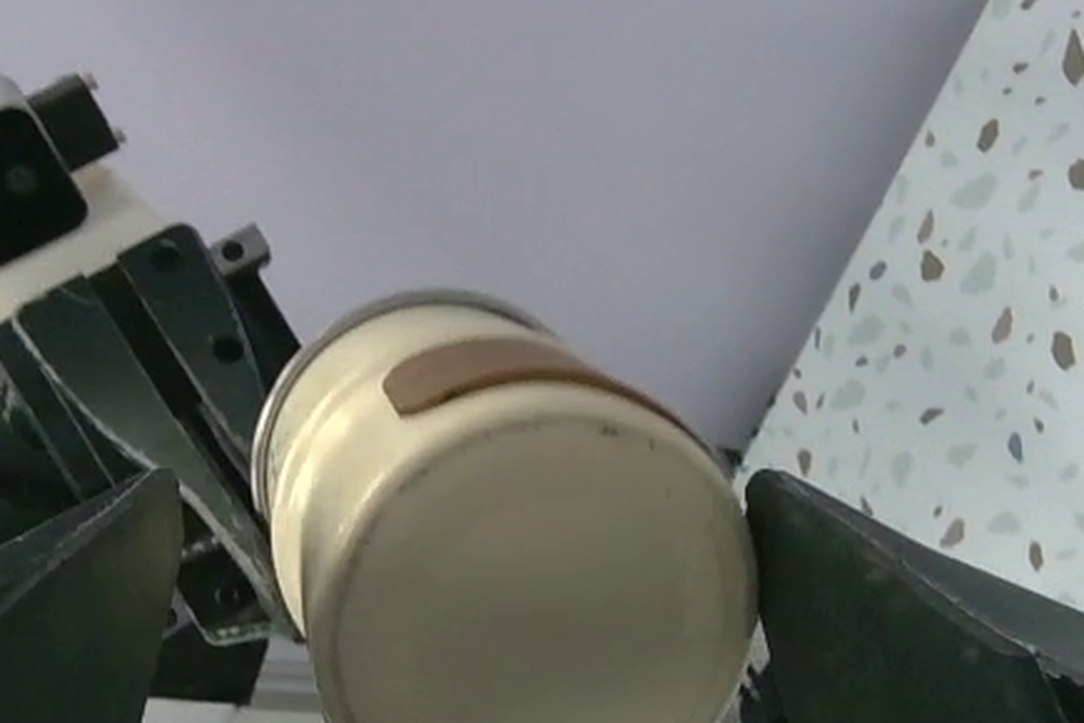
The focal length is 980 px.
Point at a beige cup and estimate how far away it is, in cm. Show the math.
Location: (514, 559)
Edges: (299, 626), (725, 478)
Apparent span = √((725 - 299)² + (626 - 478)²) = 451 px
Actual span ≈ 5.9 cm
Distance = focal length × actual span / apparent span = 980 × 5.9 / 451 = 12.8 cm
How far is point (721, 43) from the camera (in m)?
0.617
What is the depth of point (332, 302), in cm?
68.0
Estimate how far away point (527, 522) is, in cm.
12.4
